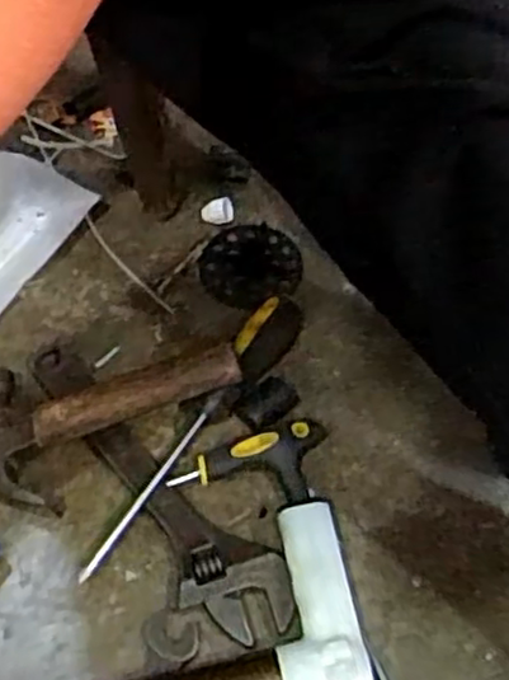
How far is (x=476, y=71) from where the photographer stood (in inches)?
13.17

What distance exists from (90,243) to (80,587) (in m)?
0.25

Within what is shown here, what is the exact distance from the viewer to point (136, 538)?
52.4 cm

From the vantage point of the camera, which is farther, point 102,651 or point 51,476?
point 51,476

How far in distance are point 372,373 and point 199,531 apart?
161mm

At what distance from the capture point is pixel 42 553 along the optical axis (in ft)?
1.72

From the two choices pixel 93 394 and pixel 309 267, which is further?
pixel 309 267

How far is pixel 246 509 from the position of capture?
1.739ft

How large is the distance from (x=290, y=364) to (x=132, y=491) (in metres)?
0.14

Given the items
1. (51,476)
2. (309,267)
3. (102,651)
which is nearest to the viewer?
(102,651)

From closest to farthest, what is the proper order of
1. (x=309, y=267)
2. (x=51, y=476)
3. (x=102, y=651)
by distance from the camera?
(x=102, y=651) < (x=51, y=476) < (x=309, y=267)

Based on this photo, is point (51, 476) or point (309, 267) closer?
point (51, 476)

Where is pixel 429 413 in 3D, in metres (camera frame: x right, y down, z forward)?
(0.115, 0.047, 0.567)

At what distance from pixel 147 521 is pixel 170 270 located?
191 mm

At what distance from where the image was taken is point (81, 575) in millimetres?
511

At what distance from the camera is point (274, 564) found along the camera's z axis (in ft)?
1.64

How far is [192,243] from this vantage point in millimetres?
645

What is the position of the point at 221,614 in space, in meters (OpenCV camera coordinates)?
(-0.018, 0.152, 0.489)

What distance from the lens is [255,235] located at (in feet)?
2.12

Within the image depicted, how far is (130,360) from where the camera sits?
591mm

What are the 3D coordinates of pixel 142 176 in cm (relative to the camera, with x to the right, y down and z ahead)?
(-8.2, -12.1, 61.7)

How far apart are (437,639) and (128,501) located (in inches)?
7.74

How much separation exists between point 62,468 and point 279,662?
7.33 inches
